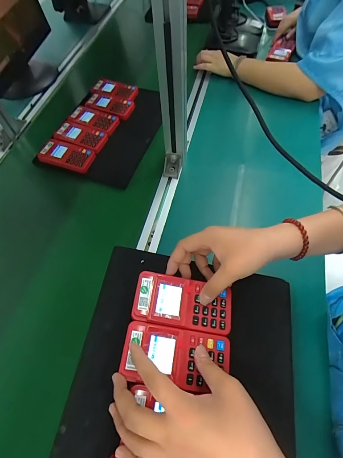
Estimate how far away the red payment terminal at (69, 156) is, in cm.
59.6
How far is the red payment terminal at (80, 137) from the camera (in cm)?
62.8
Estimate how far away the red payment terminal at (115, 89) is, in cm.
71.7
